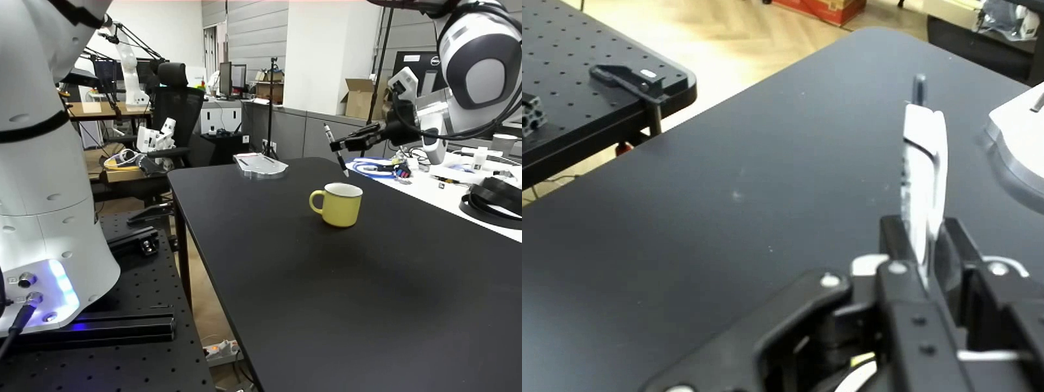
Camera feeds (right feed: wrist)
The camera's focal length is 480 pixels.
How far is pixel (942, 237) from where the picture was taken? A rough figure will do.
roughly 15 cm
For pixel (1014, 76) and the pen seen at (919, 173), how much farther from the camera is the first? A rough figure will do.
roughly 119 cm
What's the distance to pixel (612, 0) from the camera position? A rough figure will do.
roughly 239 cm
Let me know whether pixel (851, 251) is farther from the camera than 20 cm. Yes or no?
yes
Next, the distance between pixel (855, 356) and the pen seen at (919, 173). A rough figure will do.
roughly 6 cm
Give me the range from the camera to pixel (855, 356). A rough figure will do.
roughly 12 cm
